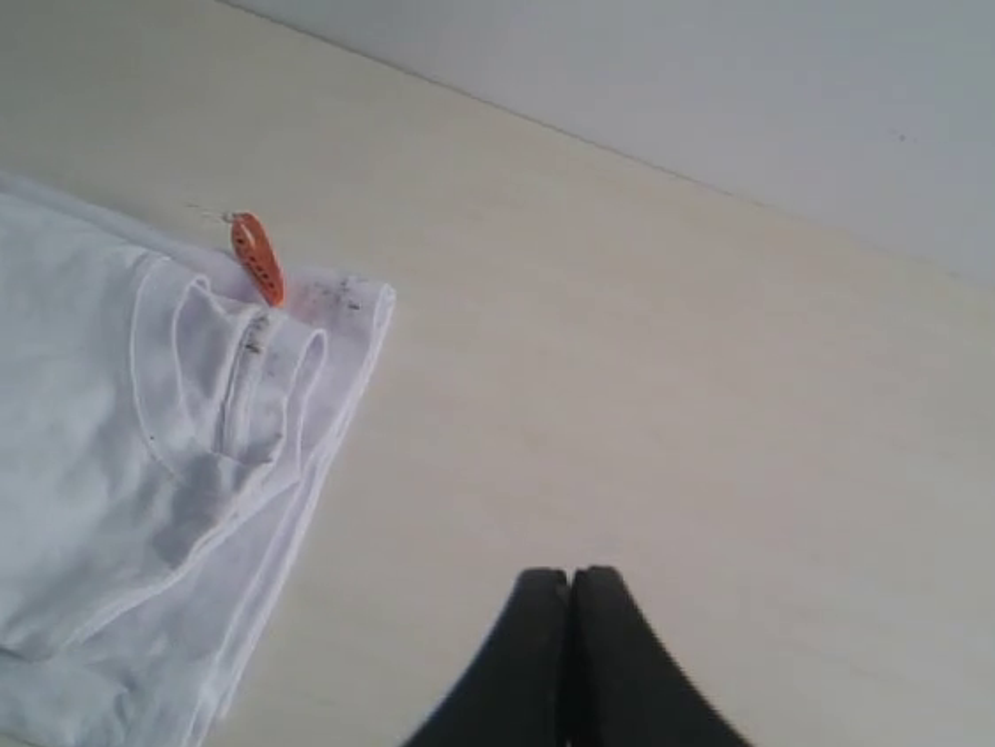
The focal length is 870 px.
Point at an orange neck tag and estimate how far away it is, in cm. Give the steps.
Location: (250, 238)
Opposite edges: (238, 212), (274, 304)
Apparent size = sqrt((274 - 238)**2 + (304 - 212)**2) = 99 px
True size ~ 4.6 cm
Depth = focal length * true size / apparent size = 870 * 4.6 / 99 = 40.4 cm
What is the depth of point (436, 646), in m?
0.363
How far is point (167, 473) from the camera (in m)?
0.367
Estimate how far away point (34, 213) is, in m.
0.400
